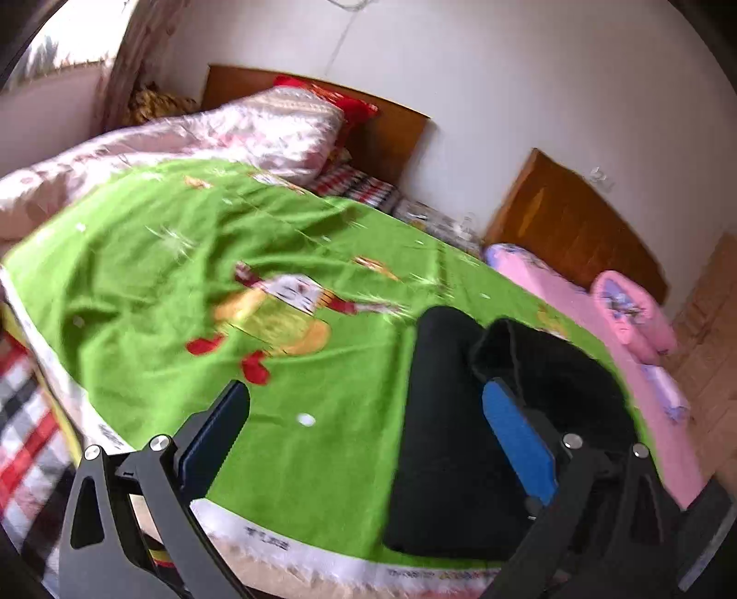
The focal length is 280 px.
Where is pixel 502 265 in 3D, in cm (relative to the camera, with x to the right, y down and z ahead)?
(66.0, -19.3, 126.6)

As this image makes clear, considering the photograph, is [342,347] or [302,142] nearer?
[342,347]

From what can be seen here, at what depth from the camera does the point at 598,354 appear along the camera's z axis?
50.0 cm

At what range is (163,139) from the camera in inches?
29.54

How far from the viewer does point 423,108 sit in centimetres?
127.7

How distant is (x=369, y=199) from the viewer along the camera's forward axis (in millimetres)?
1201

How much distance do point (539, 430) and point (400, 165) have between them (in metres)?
1.621

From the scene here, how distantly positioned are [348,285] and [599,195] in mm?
1863

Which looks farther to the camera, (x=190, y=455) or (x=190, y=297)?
(x=190, y=297)

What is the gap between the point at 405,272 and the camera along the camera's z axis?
382mm

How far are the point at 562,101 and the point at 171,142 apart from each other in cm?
202.0

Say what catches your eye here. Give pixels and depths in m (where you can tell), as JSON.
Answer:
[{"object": "pink sheet", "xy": [575, 303], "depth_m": 1.103}, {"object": "green cartoon-print blanket", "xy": [230, 286], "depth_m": 0.231}, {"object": "pale pink quilt", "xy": [184, 143], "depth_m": 0.850}, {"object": "pink cushion", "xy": [631, 314]}, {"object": "wooden headboard", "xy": [392, 134], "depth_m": 1.363}]

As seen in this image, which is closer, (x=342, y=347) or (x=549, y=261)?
(x=342, y=347)

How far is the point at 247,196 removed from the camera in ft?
1.098

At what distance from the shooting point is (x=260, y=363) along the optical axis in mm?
190

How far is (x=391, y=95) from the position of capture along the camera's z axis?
1.260 meters

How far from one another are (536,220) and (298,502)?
1690 mm

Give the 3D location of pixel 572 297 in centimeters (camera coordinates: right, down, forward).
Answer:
(102.7, -3.8, 115.4)
